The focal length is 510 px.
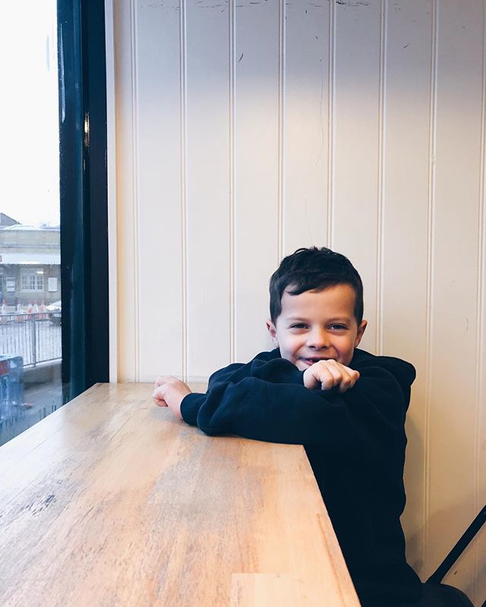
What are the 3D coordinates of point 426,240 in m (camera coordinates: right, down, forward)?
(0.48, -0.17, 1.34)

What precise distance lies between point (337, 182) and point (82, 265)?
70cm

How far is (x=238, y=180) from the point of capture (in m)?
1.34

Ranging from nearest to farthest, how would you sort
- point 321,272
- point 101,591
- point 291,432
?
point 101,591, point 291,432, point 321,272

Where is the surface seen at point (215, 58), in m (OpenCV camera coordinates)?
(-0.07, -0.63, 1.33)

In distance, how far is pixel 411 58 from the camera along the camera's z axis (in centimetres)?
133

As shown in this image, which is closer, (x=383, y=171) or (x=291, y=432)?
(x=291, y=432)

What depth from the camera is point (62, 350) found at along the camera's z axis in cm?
132

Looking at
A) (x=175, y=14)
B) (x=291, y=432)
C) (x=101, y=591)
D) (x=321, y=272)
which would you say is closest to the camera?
(x=101, y=591)

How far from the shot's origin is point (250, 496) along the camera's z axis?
629mm

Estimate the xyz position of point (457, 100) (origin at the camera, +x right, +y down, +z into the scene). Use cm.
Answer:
(56, -53, 133)

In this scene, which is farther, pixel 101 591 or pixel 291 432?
pixel 291 432

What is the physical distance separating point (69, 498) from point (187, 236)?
0.84m

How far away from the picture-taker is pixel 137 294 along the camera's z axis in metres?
1.36

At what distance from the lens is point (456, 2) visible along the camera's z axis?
4.33 feet

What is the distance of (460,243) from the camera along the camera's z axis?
134 centimetres

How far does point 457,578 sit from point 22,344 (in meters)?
1.28

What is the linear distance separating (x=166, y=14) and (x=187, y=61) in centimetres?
13

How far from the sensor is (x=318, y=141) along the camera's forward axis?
1334 mm

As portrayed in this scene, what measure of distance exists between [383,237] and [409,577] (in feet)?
2.59

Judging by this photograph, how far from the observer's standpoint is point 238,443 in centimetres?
85

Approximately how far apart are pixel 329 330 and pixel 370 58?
0.76m
